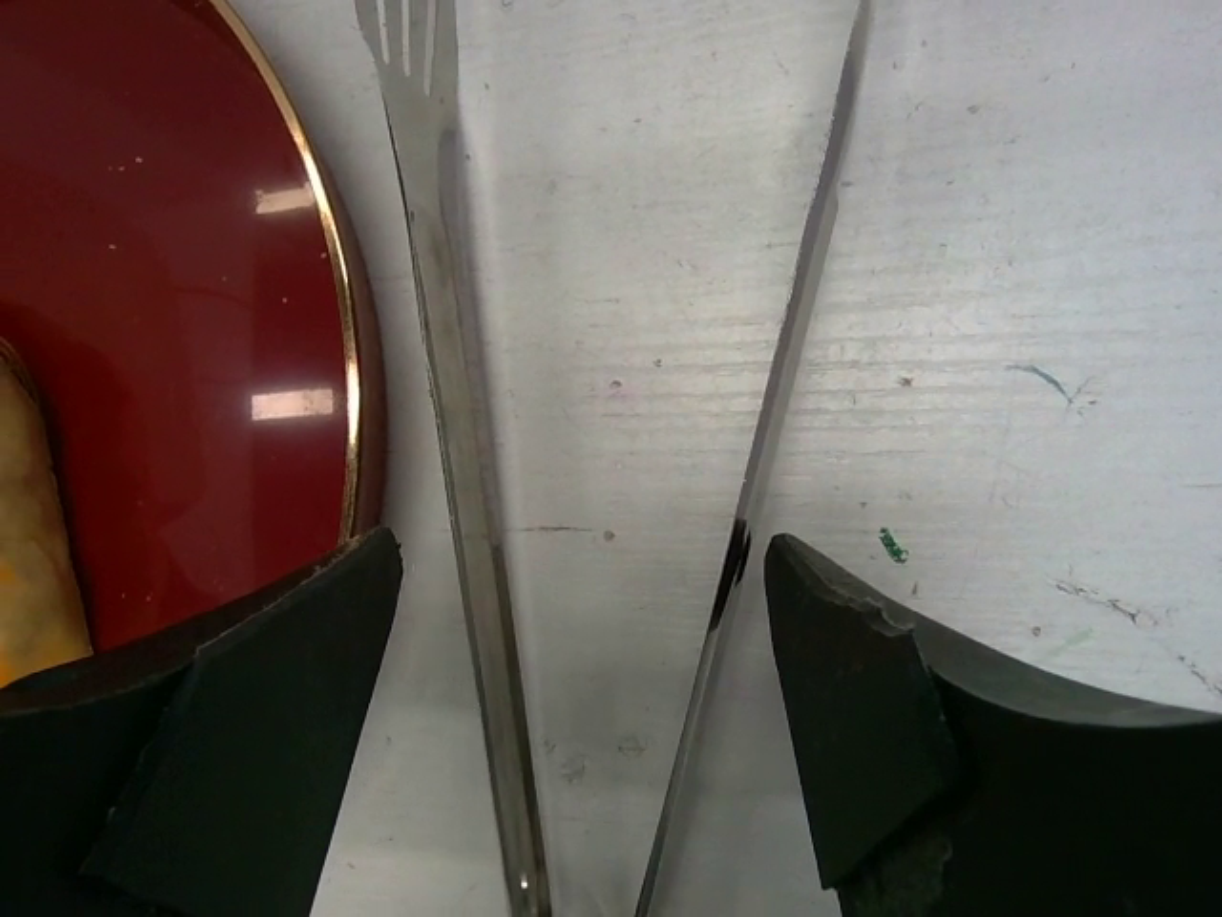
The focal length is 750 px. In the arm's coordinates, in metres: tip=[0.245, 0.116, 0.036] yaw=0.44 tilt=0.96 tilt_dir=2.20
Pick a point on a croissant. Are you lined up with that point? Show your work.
Croissant: pixel (44, 631)
Going straight down, the gripper lands at: (611, 546)
Gap right in the image ≈ -0.145 m
Gap up in the image ≈ -0.024 m
Image right, in the arm's axes = (cos(yaw), sin(yaw)) = (cos(0.44), sin(0.44)) = (0.905, 0.426)
Image up, in the arm's axes = (-sin(yaw), cos(yaw)) = (-0.426, 0.905)
Move = gap right × image right + gap up × image up = -0.145 × (0.905, 0.426) + (-0.024) × (-0.426, 0.905) = (-0.121, -0.083) m
Target = tip + move = (0.245, 0.116) + (-0.121, -0.083) = (0.124, 0.033) m
Distance to move = √((-0.121)² + (-0.083)²) = 0.147 m
Lined up (within 0.02 m)? 0.147 ≥ 0.02, so no
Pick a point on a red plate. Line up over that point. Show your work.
Red plate: pixel (188, 319)
Going straight down, the gripper lands at: (611, 546)
Gap right in the image ≈ -0.114 m
Gap up in the image ≈ 0.058 m
Image right, in the arm's axes = (cos(yaw), sin(yaw)) = (cos(0.44), sin(0.44)) = (0.905, 0.426)
Image up, in the arm's axes = (-sin(yaw), cos(yaw)) = (-0.426, 0.905)
Move = gap right × image right + gap up × image up = -0.114 × (0.905, 0.426) + 0.058 × (-0.426, 0.905) = (-0.128, 0.004) m
Target = tip + move = (0.245, 0.116) + (-0.128, 0.004) = (0.117, 0.120) m
Distance to move = √((-0.128)² + 0.004²) = 0.128 m
Lined up already (within 0.02 m)? 0.128 ≥ 0.02, so no
